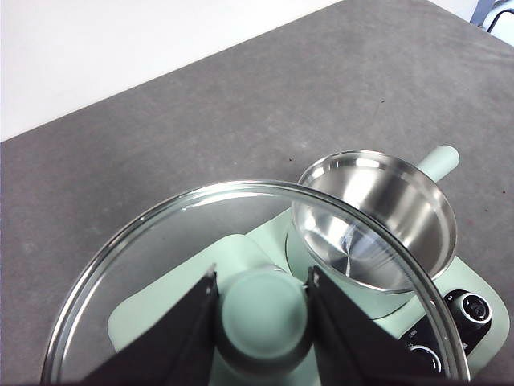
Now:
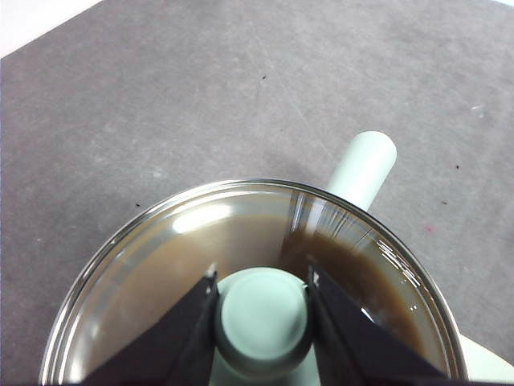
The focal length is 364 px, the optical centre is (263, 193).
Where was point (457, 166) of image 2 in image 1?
[503, 191]
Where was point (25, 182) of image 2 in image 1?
[229, 131]
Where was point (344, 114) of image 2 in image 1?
[433, 139]
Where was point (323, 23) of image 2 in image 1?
[434, 73]
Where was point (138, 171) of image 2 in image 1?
[293, 141]
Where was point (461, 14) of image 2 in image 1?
out of view
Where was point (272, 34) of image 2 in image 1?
[395, 73]
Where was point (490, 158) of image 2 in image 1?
out of view
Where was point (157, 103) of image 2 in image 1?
[309, 103]
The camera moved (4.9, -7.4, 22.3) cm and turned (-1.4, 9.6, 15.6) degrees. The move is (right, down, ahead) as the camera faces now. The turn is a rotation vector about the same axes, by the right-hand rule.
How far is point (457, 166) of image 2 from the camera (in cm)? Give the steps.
Same point in image 1: (503, 191)
Lens distortion: small
Without the rotation = (503, 191) rotated by (1.4, -9.6, -15.6) degrees = (415, 131)
Disparity in x = 415 - 457 = -42 px
Pixels from centre = 415 - 263 = 152 px
Depth = (focal length · move right - pixels from centre · move ahead) / disparity = (364 · 4.9 - 152 · 22.3) / (-42) = (1783.6 - 3389.6) / (-42) = -1606 / (-42) = 38.2 cm
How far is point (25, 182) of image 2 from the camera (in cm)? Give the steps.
Same point in image 1: (229, 131)
Lens distortion: small
Without the rotation = (229, 131) rotated by (1.4, -9.6, -15.6) degrees = (149, 140)
Disparity in x = 149 - 25 = 124 px
Pixels from centre = 149 - 263 = -114 px
Depth = (focal length · move right - pixels from centre · move ahead) / disparity = (364 · 4.9 - (-114) · 22.3) / 124 = (1783.6 - (-2542.2)) / 124 = 4325.8 / 124 = 34.9 cm
